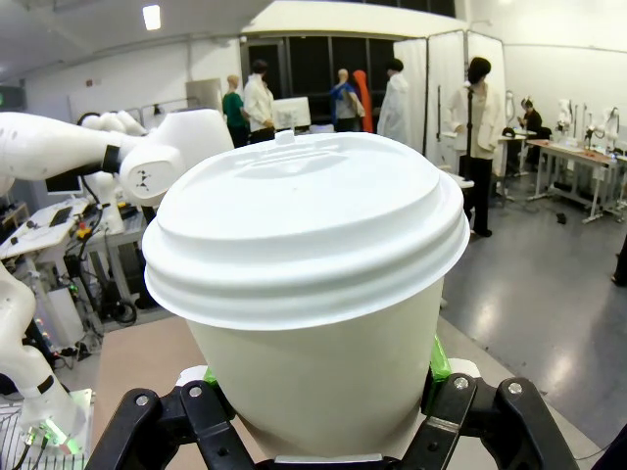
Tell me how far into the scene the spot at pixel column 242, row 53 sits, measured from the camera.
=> 594.8 cm
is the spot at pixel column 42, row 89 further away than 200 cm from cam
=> yes
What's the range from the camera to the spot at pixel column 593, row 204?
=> 360.6 cm
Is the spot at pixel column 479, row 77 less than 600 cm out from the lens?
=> yes
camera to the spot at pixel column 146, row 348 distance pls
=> 81.4 cm
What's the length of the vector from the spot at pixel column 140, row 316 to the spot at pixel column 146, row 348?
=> 180.7 cm
